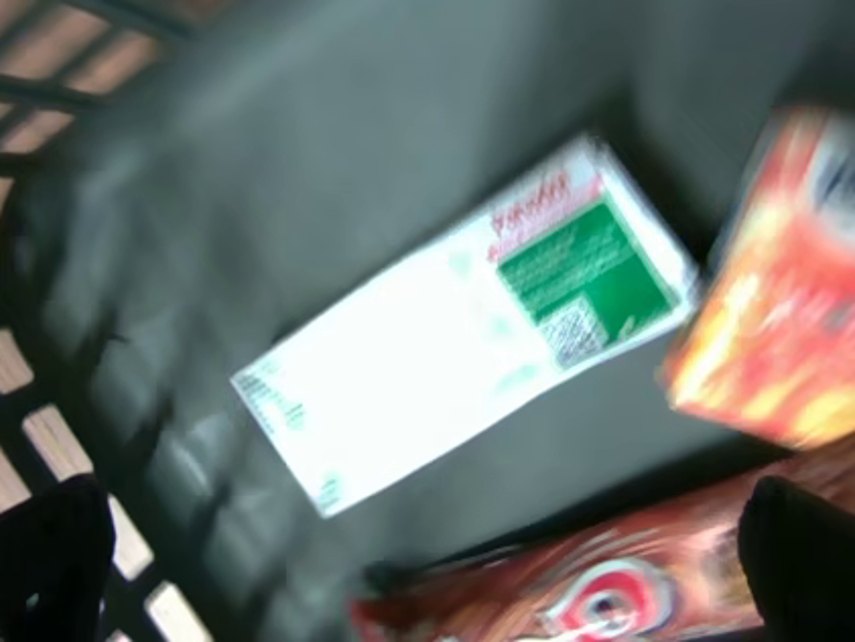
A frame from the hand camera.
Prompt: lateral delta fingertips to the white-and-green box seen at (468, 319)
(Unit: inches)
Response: 0.5 inches to the right

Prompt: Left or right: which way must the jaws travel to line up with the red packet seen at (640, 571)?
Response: right

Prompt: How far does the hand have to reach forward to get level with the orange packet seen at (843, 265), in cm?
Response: 6.4 centimetres

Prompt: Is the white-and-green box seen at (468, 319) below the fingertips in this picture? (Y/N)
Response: N

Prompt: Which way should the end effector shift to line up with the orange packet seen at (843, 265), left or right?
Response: right

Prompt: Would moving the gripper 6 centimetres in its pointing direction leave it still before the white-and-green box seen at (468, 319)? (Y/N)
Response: Y

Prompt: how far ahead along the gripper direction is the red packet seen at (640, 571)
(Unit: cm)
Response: 5.1 centimetres

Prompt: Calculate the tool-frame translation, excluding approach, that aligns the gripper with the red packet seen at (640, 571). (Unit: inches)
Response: 2.3 inches to the right, 2.9 inches down

